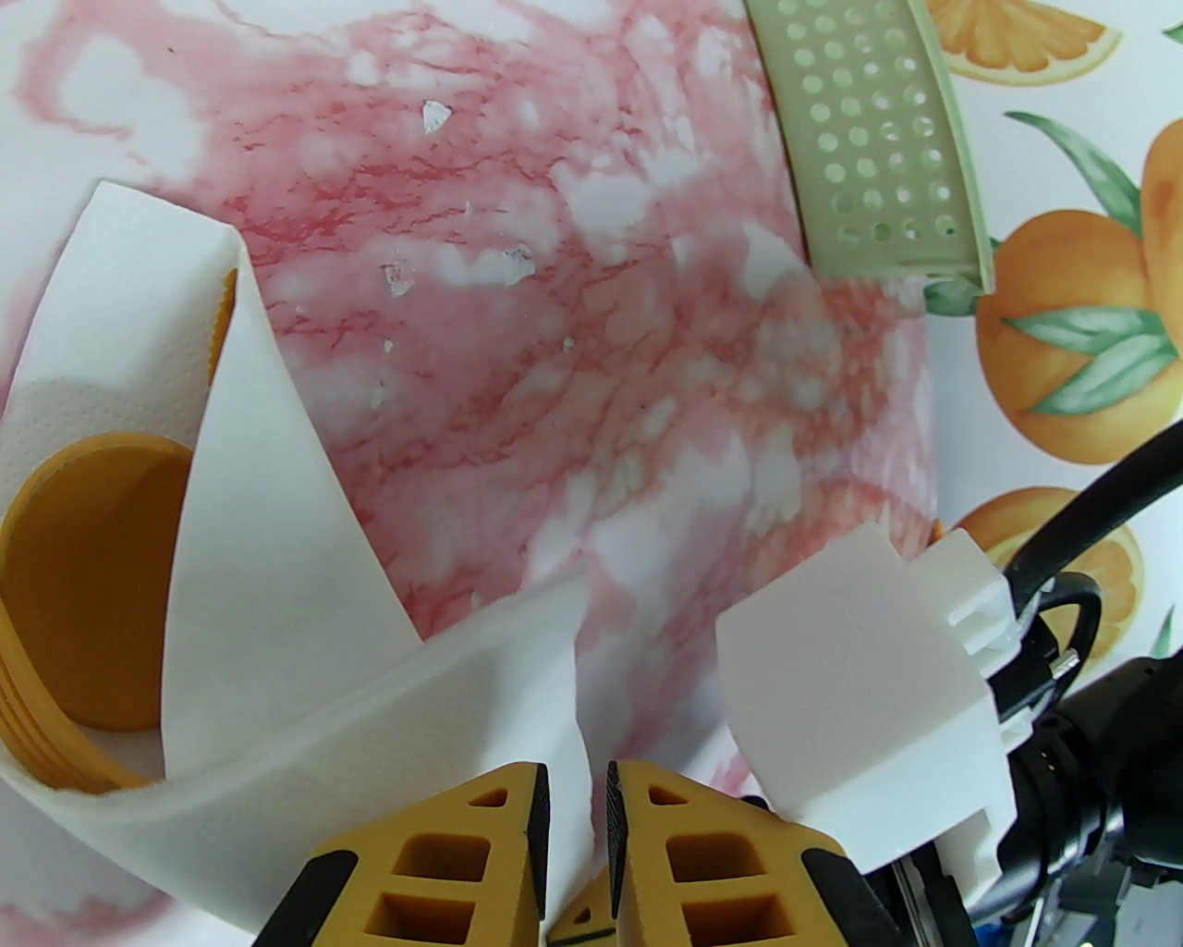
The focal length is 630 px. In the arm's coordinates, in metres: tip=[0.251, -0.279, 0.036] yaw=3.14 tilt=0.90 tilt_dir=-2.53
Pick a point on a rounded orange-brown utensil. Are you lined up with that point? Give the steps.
Rounded orange-brown utensil: at (84, 594)
Spot straight below the gripper: (419, 708)
Offset right in the image ≈ -0.062 m
Offset up in the image ≈ 0.030 m
Image right, in the arm's axes = (cos(yaw), sin(yaw)) = (cos(3.14), sin(3.14)) = (-1.000, 0.002)
Image up, in the arm's axes = (-sin(yaw), cos(yaw)) = (-0.002, -1.000)
Move = offset right × image right + offset up × image up = -0.062 × (-1.000, 0.002) + 0.030 × (-0.002, -1.000) = (0.062, -0.030) m
New position = tip + move = (0.251, -0.279) + (0.062, -0.030) = (0.313, -0.309) m
Distance to move = √(0.062² + (-0.030)²) = 0.069 m
Lined up (within 0.02 m)? 0.069 ≥ 0.02, so no
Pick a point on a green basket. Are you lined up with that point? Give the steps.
Green basket: at (869, 140)
Spot straight below the gripper: (419, 708)
Offset right in the image ≈ 0.180 m
Offset up in the image ≈ 0.188 m
Image right, in the arm's axes = (cos(yaw), sin(yaw)) = (cos(3.14), sin(3.14)) = (-1.000, 0.002)
Image up, in the arm's axes = (-sin(yaw), cos(yaw)) = (-0.002, -1.000)
Move = offset right × image right + offset up × image up = 0.180 × (-1.000, 0.002) + 0.188 × (-0.002, -1.000) = (-0.180, -0.188) m
New position = tip + move = (0.251, -0.279) + (-0.180, -0.188) = (0.071, -0.467) m
Distance to move = √((-0.180)² + (-0.188)²) = 0.260 m
Lined up (within 0.02 m)? 0.260 ≥ 0.02, so no
